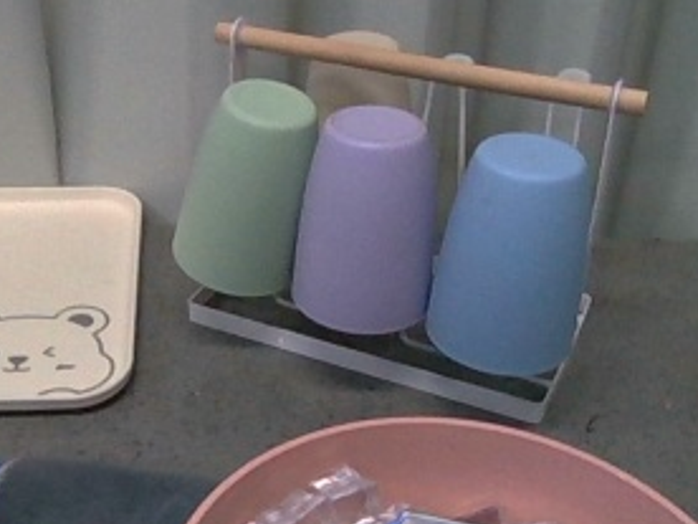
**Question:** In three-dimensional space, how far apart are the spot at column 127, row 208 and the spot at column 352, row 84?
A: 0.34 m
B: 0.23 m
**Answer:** B

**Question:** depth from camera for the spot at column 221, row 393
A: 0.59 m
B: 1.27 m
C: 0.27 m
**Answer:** A

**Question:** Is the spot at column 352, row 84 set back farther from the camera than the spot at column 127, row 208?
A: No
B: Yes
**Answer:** A

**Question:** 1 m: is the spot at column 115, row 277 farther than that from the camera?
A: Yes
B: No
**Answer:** B

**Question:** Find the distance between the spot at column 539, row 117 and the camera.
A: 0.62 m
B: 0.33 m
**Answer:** A

